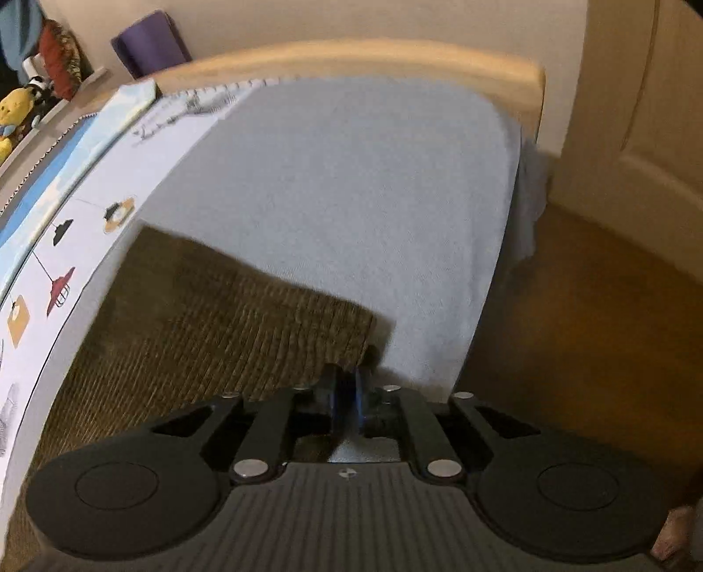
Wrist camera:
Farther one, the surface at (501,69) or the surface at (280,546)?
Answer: The surface at (501,69)
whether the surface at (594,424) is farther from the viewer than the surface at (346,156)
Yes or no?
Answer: Yes
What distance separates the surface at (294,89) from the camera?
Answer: ~38.7 cm
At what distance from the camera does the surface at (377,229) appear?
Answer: ~24.2 cm
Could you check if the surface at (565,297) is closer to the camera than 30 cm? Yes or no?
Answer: No
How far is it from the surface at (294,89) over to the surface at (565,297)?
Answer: ~70.5 cm
